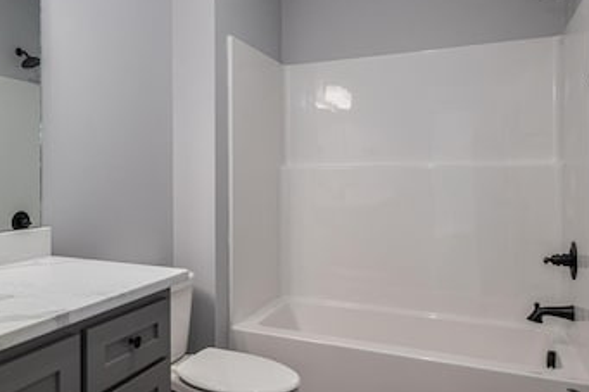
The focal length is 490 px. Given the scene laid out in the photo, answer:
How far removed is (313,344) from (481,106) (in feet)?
5.09

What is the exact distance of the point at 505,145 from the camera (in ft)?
9.01

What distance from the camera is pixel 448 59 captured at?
2.83 metres

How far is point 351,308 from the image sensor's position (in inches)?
116

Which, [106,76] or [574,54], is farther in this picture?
[574,54]

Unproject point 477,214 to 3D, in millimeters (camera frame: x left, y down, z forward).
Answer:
(-947, 94, 2780)

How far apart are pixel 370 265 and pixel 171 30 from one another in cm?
172

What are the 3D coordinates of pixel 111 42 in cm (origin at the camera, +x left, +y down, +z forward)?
(75, -63, 188)

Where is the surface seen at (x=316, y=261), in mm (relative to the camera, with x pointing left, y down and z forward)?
(-116, 395, 3045)

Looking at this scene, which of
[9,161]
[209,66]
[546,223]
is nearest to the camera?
[9,161]

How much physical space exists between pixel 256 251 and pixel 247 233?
0.50 ft

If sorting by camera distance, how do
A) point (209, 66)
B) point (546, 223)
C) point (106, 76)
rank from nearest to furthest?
point (106, 76)
point (209, 66)
point (546, 223)

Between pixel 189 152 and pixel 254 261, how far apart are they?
29.4 inches

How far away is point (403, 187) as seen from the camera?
2895 millimetres

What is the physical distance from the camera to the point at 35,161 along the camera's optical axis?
1526 millimetres

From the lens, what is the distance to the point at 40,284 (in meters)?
1.20

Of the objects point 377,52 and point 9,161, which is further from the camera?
point 377,52

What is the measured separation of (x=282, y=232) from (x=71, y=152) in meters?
1.63

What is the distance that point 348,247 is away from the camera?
118 inches

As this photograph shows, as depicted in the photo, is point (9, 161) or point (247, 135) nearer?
point (9, 161)

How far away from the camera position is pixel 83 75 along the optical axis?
1.74 m

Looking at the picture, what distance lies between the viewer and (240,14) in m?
2.52

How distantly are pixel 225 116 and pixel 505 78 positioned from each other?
1.50 metres
